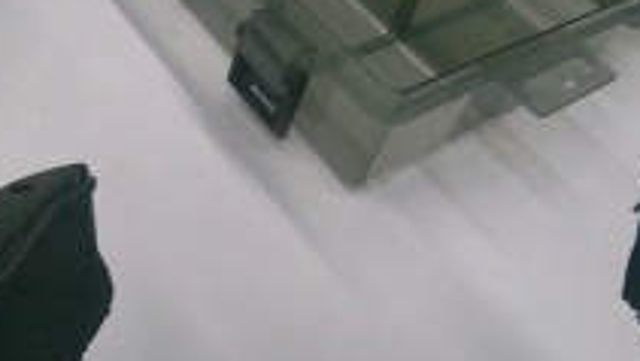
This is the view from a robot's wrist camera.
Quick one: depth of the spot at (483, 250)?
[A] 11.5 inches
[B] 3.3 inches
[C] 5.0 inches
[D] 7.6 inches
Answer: [D] 7.6 inches
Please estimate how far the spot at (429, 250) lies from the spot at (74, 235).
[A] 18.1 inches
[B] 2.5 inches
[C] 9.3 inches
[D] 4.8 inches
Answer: [D] 4.8 inches
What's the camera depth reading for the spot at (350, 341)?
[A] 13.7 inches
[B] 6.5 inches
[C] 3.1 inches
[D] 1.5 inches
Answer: [B] 6.5 inches
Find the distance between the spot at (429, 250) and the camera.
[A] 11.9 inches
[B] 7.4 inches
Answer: [B] 7.4 inches
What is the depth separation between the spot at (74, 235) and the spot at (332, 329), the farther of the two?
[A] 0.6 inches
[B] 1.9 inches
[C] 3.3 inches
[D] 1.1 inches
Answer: [C] 3.3 inches
